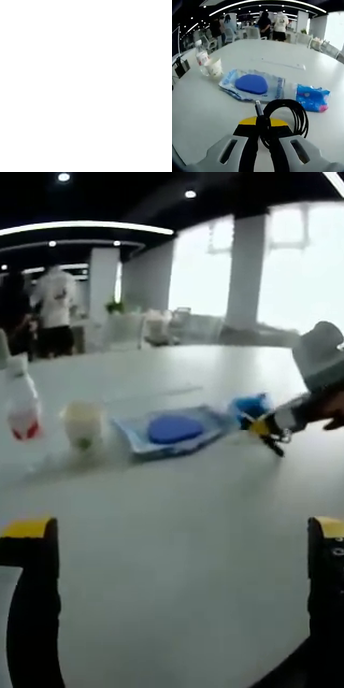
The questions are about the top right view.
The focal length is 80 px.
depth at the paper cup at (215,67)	23.3 centimeters
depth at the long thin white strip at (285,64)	35.1 centimeters
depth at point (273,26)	179.8 centimeters
